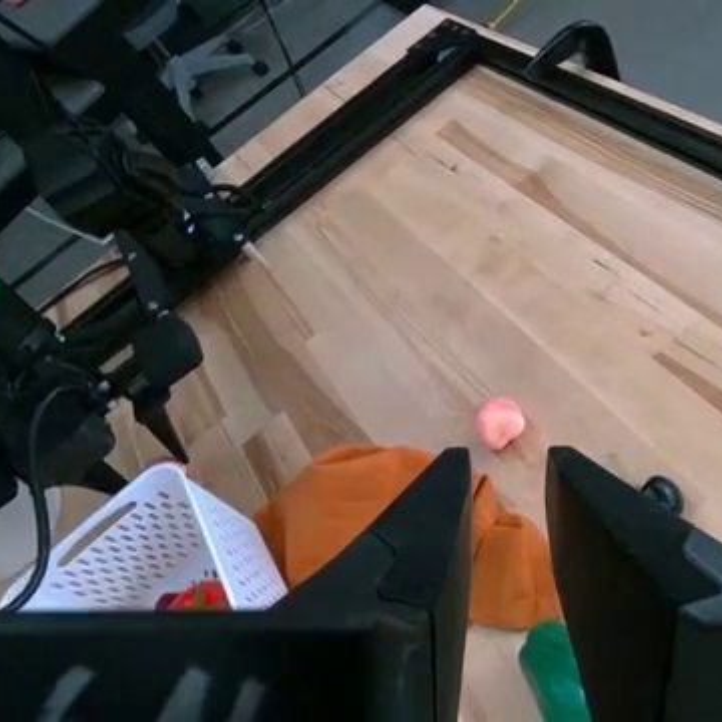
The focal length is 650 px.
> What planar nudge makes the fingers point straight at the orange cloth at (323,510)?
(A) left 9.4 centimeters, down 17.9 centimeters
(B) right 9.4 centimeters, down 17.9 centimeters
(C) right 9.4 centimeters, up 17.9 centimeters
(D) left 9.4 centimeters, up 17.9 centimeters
A
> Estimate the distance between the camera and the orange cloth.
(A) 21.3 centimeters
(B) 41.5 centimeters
B
